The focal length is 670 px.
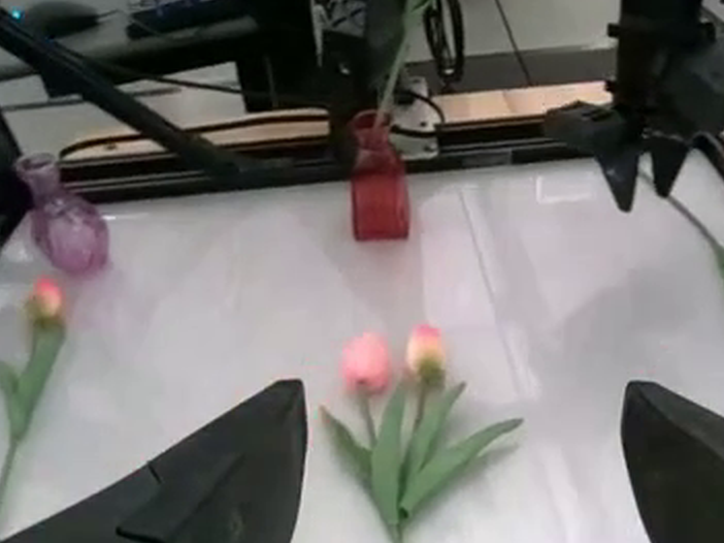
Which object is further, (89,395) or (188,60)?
(188,60)

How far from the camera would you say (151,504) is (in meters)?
0.066

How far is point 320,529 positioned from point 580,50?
9.974ft

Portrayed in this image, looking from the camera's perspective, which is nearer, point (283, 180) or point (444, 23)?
point (283, 180)

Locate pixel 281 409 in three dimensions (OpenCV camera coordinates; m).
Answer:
(-0.011, 0.019, 0.091)

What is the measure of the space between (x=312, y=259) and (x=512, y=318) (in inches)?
7.80

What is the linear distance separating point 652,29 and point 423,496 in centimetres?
36.1

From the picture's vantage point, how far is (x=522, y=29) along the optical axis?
129.37 inches

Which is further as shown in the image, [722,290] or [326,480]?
[722,290]

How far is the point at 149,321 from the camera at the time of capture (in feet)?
1.916

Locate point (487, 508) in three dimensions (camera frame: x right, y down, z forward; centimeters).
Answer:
(8.0, 14.9, 40.7)

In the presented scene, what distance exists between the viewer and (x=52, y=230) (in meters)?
0.619

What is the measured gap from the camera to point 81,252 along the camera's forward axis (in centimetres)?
62.9

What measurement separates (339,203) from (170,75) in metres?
0.401

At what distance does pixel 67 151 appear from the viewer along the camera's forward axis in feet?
2.678

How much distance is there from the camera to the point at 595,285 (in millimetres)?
557

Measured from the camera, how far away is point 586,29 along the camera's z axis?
10.553 ft
